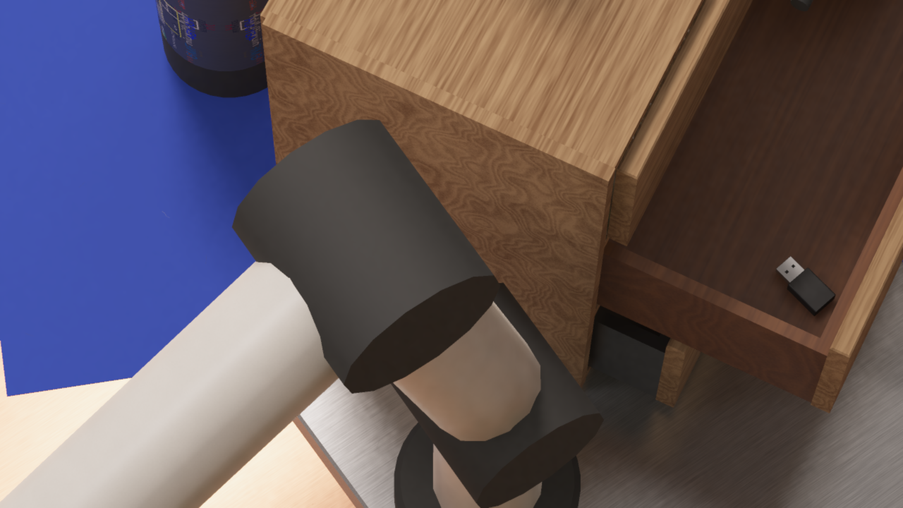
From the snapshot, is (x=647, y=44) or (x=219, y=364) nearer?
(x=219, y=364)

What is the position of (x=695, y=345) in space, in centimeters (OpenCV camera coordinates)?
(14.2, 5.3, 186.0)

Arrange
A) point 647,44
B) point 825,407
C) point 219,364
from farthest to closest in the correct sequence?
point 825,407 > point 647,44 > point 219,364

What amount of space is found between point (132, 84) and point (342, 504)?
667mm

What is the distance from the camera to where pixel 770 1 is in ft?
6.386

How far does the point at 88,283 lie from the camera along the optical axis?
2.002 metres

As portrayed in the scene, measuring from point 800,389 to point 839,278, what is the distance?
0.078 meters

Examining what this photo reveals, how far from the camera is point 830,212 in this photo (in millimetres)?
1896

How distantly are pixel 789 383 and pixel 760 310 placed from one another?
0.052 metres

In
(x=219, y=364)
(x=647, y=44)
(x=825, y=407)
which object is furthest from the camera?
(x=825, y=407)

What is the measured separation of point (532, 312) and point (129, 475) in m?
0.486

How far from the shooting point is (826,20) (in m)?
1.942

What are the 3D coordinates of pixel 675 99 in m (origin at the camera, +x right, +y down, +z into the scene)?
(0.119, -0.082, 1.701)

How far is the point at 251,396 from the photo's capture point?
1.447 m

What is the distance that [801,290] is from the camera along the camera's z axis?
1.869 meters

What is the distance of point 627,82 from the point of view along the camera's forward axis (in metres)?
1.694

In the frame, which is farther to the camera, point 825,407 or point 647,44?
point 825,407

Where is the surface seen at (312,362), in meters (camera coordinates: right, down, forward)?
(-0.063, 0.049, 1.447)

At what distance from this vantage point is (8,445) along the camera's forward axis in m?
2.647

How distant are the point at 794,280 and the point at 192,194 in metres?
0.398

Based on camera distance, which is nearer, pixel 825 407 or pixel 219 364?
pixel 219 364

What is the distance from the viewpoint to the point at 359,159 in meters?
1.442

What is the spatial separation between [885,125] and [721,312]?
194mm
